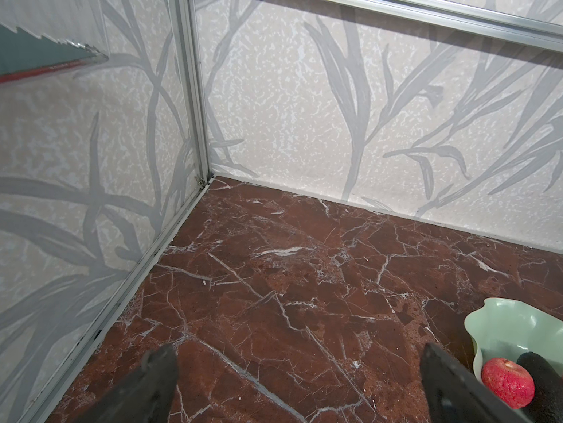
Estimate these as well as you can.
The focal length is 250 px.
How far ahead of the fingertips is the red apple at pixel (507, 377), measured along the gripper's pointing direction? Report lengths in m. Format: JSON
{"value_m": 0.148}
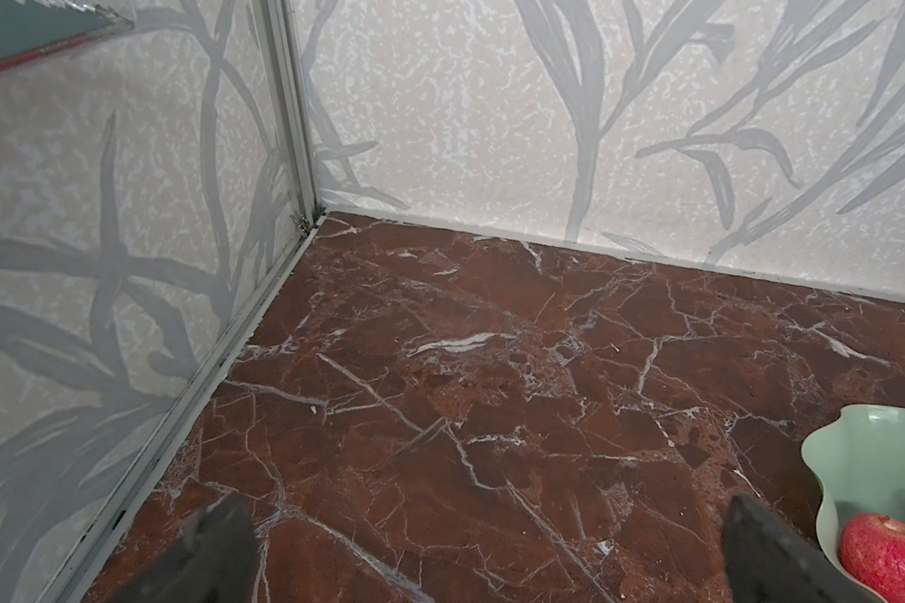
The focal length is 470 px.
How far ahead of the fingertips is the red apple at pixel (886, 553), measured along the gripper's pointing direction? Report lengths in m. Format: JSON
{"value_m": 0.154}
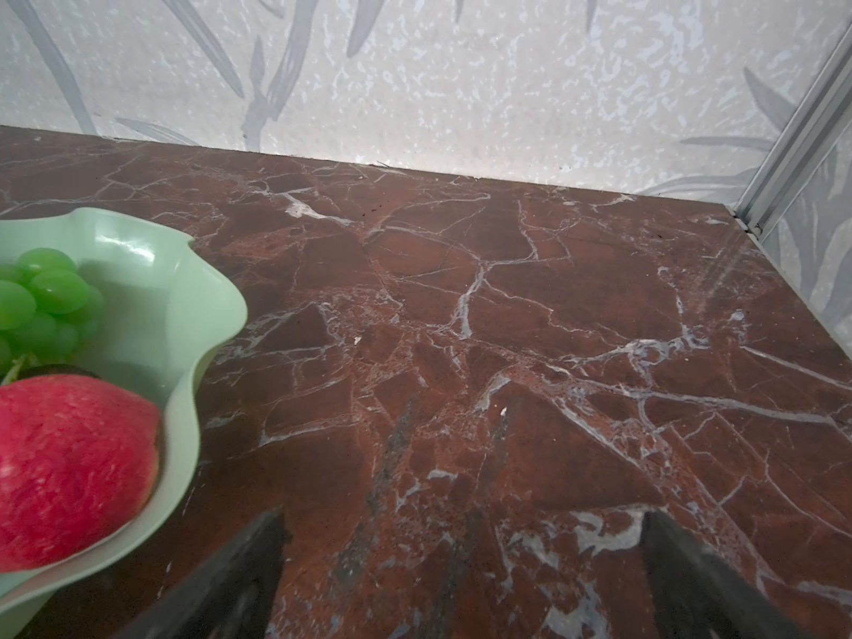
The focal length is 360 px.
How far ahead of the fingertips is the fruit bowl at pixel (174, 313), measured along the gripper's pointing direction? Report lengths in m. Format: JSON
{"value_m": 0.105}
